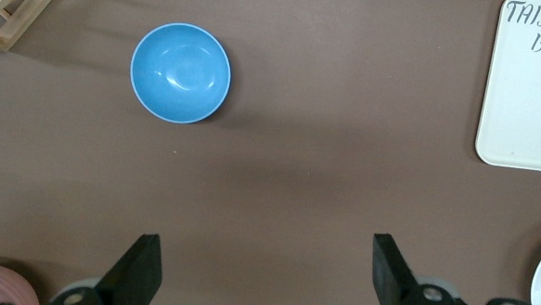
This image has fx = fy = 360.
Q: how much sideways and how much vertical for the gripper to target the blue bowl at [180, 72]
Give it in centimeters. No need to be exact.
A: 15 cm left and 8 cm up
Q: From the tips of the fingers, how far forward along the approach axis is the blue bowl at [180, 72]? Give it in centimeters. No need to be exact.
A: 37 cm
